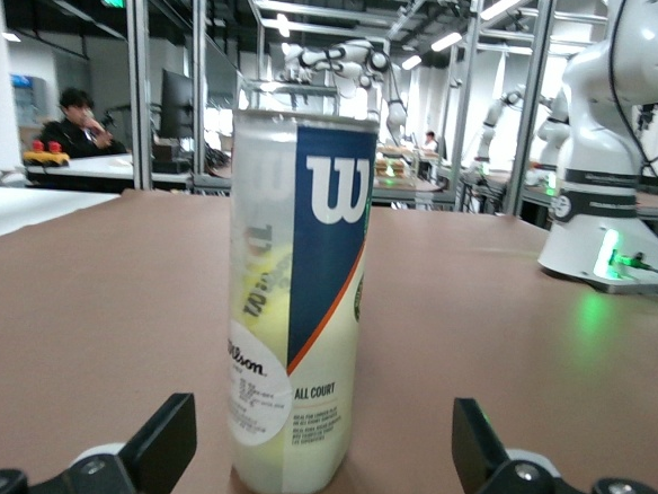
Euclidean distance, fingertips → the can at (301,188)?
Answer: Around 10.1 centimeters, I'd say.
